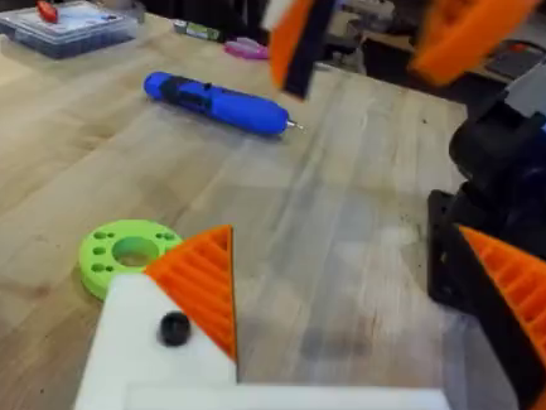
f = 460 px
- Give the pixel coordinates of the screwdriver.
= [218, 102]
